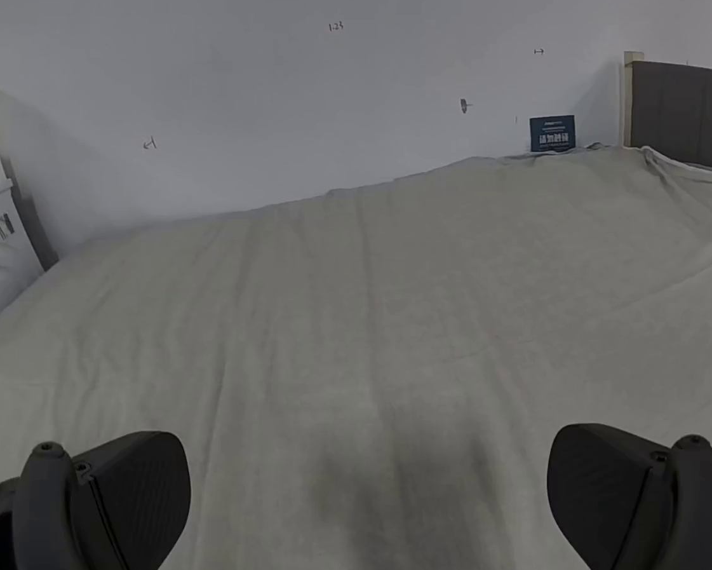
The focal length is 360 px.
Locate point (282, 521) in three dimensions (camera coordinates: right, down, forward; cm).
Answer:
(-6.5, 20.3, 26.6)

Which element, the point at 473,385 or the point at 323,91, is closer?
the point at 473,385

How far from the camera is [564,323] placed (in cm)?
39.0

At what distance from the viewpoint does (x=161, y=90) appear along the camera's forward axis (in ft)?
2.886

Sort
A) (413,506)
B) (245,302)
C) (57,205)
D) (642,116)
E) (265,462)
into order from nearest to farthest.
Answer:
(413,506) → (265,462) → (245,302) → (642,116) → (57,205)

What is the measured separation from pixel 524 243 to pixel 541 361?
26.1 cm

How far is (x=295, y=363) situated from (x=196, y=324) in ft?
0.678

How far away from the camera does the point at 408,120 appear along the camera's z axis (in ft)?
3.192

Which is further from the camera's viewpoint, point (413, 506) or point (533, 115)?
point (533, 115)

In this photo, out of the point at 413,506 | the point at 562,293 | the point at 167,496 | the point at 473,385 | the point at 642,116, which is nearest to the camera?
the point at 167,496

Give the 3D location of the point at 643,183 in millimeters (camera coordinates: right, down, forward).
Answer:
(665, -225, 640)

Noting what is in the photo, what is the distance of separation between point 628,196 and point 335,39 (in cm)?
84.4

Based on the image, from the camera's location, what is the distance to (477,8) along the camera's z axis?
795 millimetres

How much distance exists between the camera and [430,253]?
58.5 centimetres

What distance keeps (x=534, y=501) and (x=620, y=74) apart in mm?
1326

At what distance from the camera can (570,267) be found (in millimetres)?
471

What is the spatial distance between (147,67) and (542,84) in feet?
3.999

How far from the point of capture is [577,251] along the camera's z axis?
19.68 inches

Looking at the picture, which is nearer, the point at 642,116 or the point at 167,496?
the point at 167,496

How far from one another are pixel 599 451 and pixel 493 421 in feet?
0.902

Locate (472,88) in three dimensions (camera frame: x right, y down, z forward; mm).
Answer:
(340, -578, 923)

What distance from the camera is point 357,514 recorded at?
10.41 inches

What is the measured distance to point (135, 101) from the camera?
888 mm
